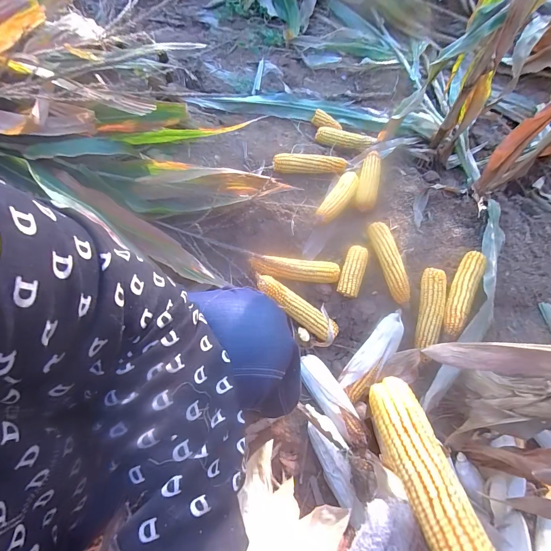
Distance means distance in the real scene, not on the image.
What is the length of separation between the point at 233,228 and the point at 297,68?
716mm

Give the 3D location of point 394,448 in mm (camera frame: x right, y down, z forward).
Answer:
(127, 184, 337)

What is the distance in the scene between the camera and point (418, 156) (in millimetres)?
1015

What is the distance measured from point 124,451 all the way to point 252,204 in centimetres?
70.9

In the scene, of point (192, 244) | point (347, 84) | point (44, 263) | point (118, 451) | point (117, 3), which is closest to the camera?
point (44, 263)

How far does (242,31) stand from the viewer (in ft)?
3.928

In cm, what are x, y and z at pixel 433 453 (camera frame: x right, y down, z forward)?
(16.0, 18.0, 32.1)

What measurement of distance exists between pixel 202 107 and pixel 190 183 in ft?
1.326

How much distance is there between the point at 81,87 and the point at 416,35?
1163mm

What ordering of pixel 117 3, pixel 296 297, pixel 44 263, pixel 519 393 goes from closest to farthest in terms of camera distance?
pixel 44 263, pixel 519 393, pixel 296 297, pixel 117 3

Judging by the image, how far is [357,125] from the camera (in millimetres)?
1094

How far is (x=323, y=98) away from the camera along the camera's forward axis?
1.130 m

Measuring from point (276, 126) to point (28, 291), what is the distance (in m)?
1.082

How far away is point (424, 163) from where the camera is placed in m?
1.021

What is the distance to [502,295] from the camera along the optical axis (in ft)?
2.661

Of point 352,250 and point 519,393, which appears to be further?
point 352,250

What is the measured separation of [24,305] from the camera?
0.514 ft

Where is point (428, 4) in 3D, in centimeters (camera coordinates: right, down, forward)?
(57.4, -101.9, 119.0)

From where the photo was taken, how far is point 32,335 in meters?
0.163

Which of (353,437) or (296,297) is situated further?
(296,297)

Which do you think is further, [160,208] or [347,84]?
[347,84]

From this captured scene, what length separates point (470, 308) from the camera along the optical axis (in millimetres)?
733

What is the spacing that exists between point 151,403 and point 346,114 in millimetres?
1150
